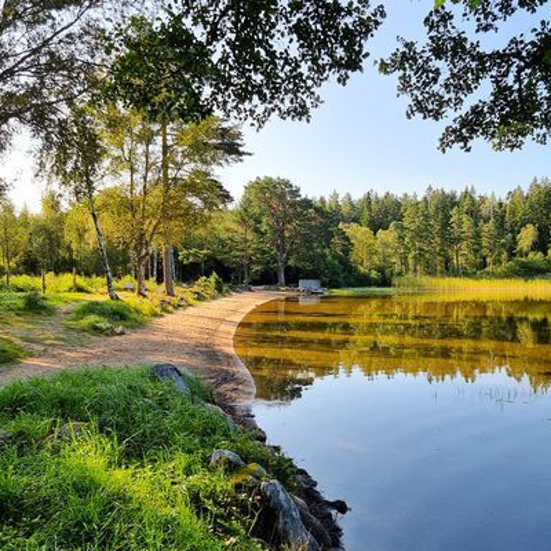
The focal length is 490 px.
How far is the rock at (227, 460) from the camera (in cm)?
453.9
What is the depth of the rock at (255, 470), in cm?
451.2
